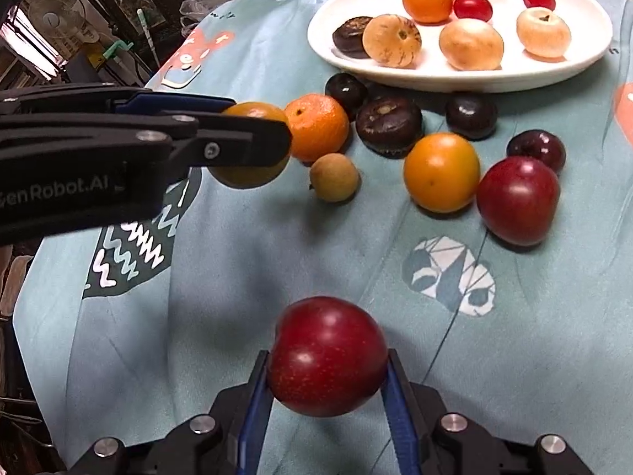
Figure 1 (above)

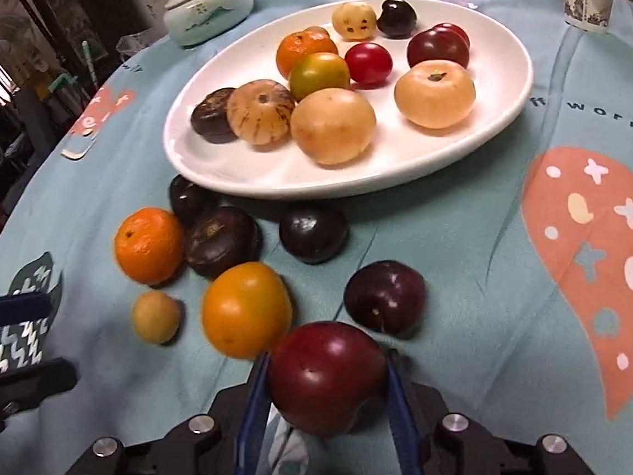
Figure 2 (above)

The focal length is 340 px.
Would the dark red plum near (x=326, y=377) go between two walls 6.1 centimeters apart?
yes
